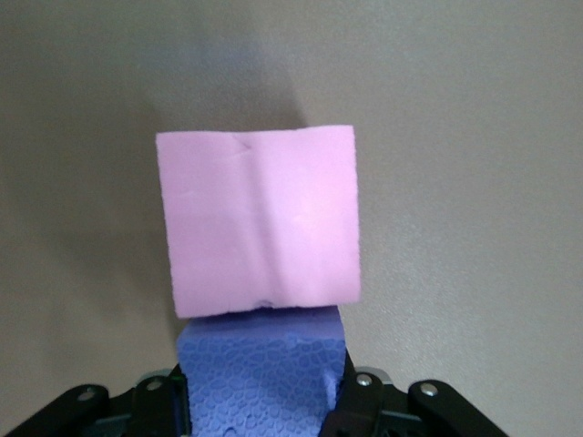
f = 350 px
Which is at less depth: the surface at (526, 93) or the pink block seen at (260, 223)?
The pink block seen at (260, 223)
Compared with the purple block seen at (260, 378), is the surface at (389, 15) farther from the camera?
Yes
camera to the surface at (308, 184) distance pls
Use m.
0.113 m
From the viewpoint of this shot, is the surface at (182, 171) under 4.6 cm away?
No
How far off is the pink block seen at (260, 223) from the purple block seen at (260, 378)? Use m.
0.049 m
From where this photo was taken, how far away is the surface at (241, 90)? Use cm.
16.8 cm
